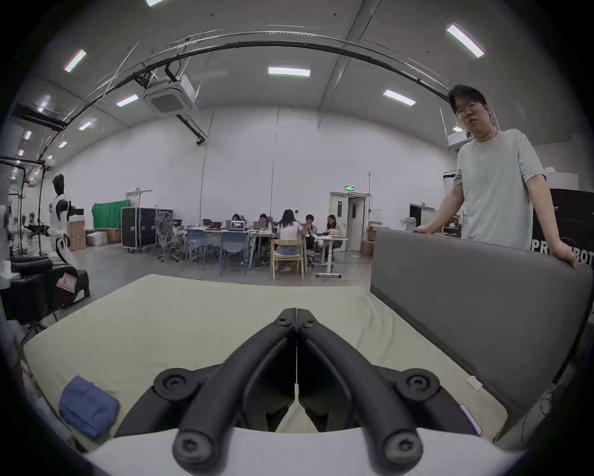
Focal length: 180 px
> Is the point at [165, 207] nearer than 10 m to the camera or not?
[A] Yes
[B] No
A
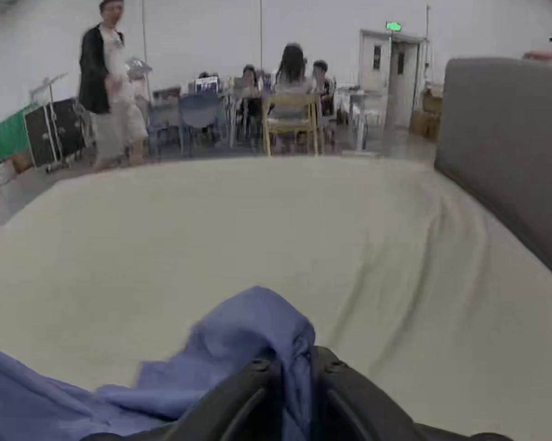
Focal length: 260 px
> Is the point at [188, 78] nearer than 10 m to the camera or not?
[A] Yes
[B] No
A
